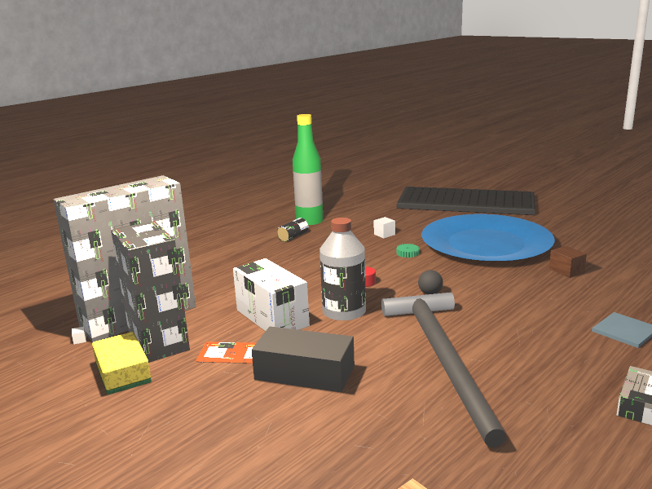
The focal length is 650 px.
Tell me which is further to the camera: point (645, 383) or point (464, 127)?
point (464, 127)

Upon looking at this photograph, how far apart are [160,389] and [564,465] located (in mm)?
498

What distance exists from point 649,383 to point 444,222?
0.628m

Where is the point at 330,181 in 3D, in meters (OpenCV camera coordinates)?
(0.012, -0.166, 1.713)

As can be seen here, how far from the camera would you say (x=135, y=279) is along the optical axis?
86.8cm

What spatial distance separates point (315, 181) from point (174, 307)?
0.553m

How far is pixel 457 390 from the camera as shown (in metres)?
0.801

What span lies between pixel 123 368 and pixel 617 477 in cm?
59.3

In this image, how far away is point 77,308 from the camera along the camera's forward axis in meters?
0.992

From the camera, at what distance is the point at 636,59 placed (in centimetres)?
204.5

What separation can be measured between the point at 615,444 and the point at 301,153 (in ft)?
2.771

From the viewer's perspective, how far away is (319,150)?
2.033m

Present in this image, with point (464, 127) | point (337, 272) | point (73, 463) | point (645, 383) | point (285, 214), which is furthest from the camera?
point (464, 127)

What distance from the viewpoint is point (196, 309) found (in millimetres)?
1062

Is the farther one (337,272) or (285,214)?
(285,214)

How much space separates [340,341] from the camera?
0.856m

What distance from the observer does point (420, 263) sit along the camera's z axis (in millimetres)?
1195

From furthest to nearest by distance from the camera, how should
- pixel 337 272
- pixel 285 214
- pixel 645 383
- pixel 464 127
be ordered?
1. pixel 464 127
2. pixel 285 214
3. pixel 337 272
4. pixel 645 383

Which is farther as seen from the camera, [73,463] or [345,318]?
[345,318]

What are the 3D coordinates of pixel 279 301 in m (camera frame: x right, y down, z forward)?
(-0.068, 0.082, 0.945)

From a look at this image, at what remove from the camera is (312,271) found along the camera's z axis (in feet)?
3.875

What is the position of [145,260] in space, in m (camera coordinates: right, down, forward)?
(-0.239, 0.021, 0.866)

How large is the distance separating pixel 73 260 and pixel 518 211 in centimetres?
91.8
